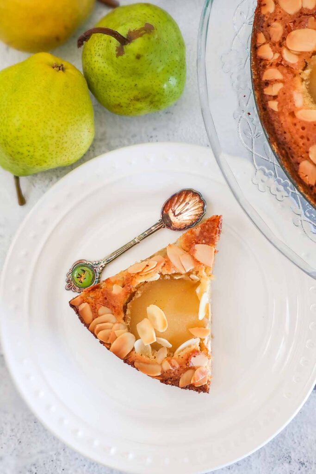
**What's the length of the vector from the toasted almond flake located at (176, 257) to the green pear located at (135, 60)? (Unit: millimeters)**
128mm

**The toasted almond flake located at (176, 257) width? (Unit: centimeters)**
1.1cm

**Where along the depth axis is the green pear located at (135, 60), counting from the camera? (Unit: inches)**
16.8in

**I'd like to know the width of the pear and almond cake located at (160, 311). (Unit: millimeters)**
110mm

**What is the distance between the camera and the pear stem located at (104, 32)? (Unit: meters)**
0.409m

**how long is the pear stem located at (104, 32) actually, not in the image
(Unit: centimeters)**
3.0cm

